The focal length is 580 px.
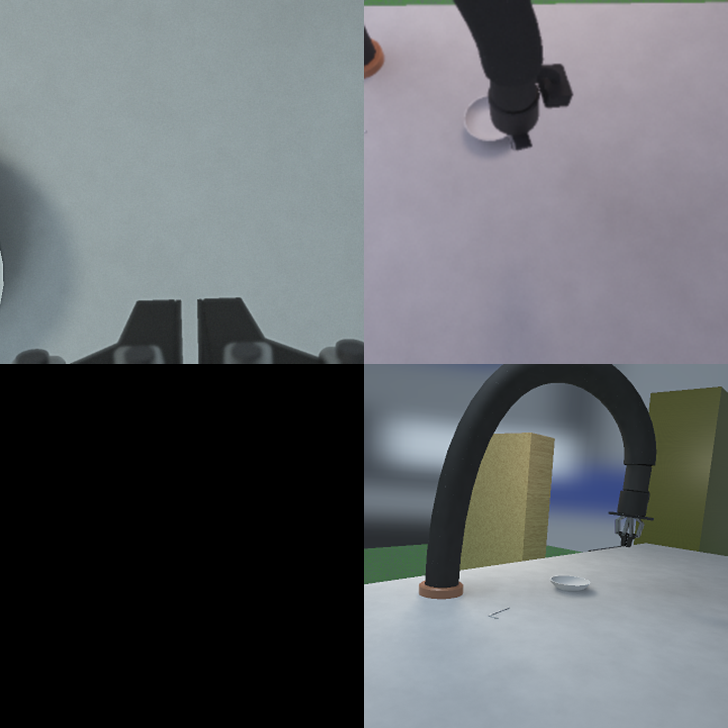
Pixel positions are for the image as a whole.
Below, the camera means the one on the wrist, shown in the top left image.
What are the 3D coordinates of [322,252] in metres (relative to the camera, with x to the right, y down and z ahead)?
(0.055, 0.028, 0.228)

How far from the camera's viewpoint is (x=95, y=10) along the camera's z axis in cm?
21.1

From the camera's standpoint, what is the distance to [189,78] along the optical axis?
215mm

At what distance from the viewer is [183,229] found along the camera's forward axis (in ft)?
0.748

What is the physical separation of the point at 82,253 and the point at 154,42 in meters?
0.087

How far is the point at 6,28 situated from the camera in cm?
21.3

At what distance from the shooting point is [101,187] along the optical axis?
225 mm

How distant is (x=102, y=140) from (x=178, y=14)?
0.054 m

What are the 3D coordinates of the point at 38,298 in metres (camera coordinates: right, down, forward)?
(-0.058, 0.047, 0.237)

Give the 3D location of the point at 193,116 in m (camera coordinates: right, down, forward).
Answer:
(0.004, -0.024, 0.218)

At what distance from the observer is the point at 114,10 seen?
21.0cm

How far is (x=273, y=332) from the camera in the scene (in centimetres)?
23.6

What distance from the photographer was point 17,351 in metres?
0.242

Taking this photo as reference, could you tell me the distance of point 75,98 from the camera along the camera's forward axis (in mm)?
218

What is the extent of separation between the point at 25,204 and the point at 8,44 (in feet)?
0.201

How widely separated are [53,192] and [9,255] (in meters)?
0.032
